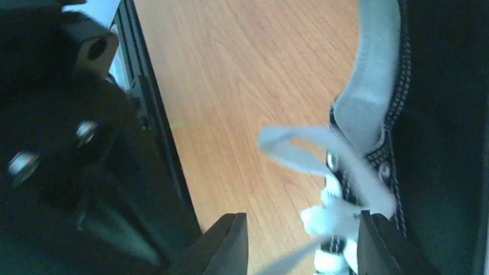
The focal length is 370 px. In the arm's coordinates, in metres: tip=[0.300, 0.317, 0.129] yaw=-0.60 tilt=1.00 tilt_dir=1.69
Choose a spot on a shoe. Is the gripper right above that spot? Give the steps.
Shoe: at (417, 138)
Where the gripper would land: (457, 216)
Gap right in the image ≈ -0.014 m
Gap up in the image ≈ 0.034 m
Image right, in the arm's axes = (cos(yaw), sin(yaw)) = (cos(-0.60), sin(-0.60)) = (0.825, -0.565)
Image up, in the arm's axes = (-sin(yaw), cos(yaw)) = (0.565, 0.825)
Move = gap right × image right + gap up × image up = -0.014 × (0.825, -0.565) + 0.034 × (0.565, 0.825) = (0.008, 0.036) m
Goal = tip + move = (0.300, 0.317) + (0.008, 0.036) = (0.308, 0.353) m
Distance to move = √(0.008² + 0.036²) = 0.037 m
Lined up (within 0.02 m)? 0.037 ≥ 0.02, so no
